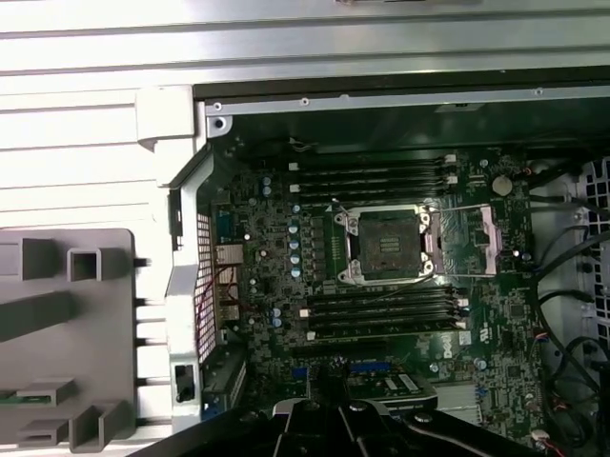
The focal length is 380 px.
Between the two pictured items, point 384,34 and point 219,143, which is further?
point 384,34

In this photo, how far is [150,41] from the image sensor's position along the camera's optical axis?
0.384 metres

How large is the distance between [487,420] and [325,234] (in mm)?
238

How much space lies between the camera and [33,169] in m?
0.379

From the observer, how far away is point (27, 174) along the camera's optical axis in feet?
1.244

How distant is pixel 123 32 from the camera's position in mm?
384

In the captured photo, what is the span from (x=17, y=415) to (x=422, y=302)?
0.409 m

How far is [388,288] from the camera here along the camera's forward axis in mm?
362

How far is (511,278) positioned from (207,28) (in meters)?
0.396

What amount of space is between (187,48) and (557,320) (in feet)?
1.539

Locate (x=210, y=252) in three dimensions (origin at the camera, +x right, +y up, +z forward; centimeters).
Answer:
(-8.0, -1.6, 32.3)

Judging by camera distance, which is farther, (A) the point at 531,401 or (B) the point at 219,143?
(A) the point at 531,401

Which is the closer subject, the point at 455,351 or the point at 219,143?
the point at 219,143

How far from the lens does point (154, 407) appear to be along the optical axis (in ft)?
1.228

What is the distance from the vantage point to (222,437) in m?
0.090

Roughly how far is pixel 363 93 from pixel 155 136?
12.1cm

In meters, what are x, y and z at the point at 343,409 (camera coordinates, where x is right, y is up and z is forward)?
(0.012, -0.052, 0.111)

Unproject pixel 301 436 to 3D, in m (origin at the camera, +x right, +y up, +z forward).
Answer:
(0.000, -0.049, 0.090)

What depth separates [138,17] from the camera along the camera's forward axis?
0.384 meters

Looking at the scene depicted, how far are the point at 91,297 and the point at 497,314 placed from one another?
0.399 meters

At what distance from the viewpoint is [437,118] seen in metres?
0.257
